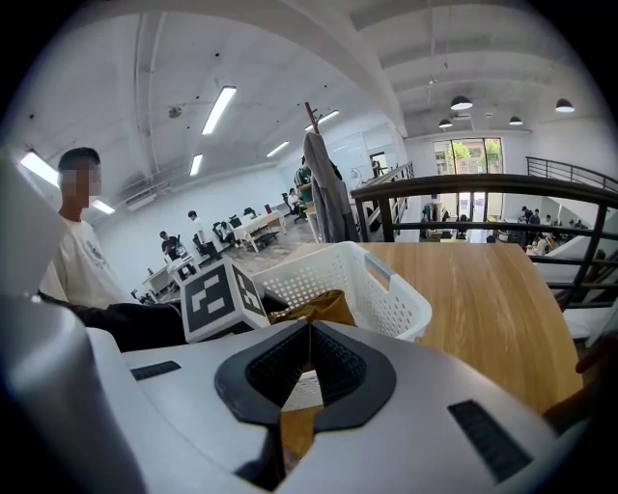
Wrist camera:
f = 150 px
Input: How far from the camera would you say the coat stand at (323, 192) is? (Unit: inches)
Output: approximately 37.6 inches
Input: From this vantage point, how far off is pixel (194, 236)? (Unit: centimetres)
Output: approximately 394.8 centimetres
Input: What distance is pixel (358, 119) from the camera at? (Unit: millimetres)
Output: approximately 3605 millimetres
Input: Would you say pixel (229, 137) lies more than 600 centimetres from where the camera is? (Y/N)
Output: N
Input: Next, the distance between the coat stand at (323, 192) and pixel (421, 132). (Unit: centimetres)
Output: approximately 725.9 centimetres
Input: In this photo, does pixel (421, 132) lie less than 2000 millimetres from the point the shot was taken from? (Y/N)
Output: N
